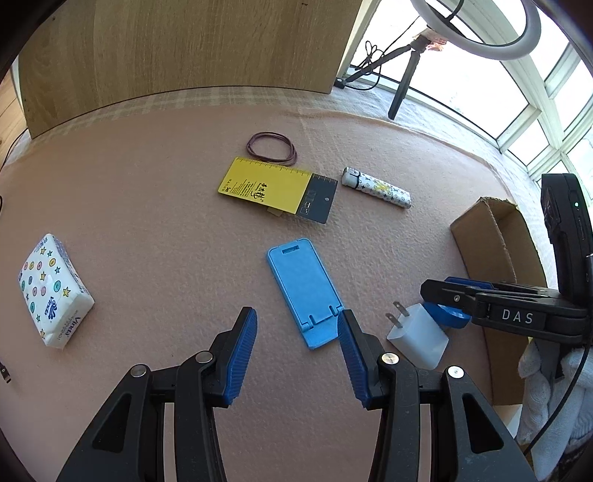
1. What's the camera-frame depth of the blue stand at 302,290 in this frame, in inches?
6.2 inches
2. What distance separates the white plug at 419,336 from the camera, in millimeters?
143 millimeters
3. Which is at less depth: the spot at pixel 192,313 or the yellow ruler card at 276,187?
the spot at pixel 192,313
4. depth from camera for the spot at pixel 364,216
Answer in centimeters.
21.1 centimeters
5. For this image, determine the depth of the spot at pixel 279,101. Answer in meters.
0.280 meters
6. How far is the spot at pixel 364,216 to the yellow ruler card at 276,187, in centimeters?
8.7 centimeters
